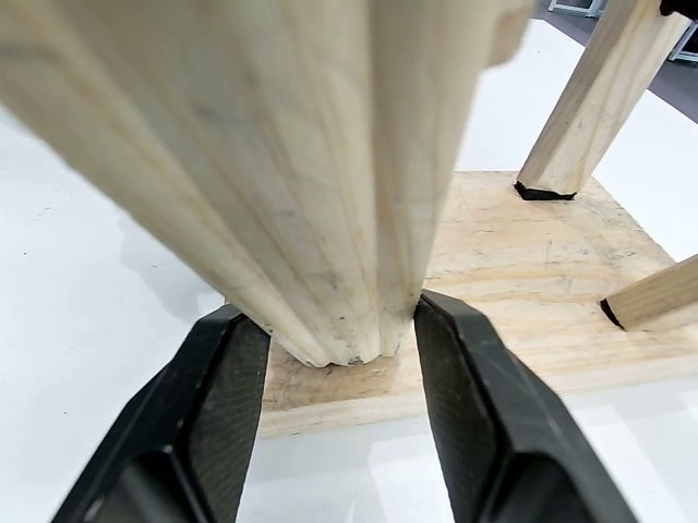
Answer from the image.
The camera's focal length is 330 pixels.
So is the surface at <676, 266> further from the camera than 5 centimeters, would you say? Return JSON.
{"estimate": true}
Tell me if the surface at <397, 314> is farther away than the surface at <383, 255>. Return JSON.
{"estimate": true}
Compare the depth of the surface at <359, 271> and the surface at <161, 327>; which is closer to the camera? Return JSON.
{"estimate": "surface at <359, 271>"}
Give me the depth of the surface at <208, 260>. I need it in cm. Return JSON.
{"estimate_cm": 5.4}
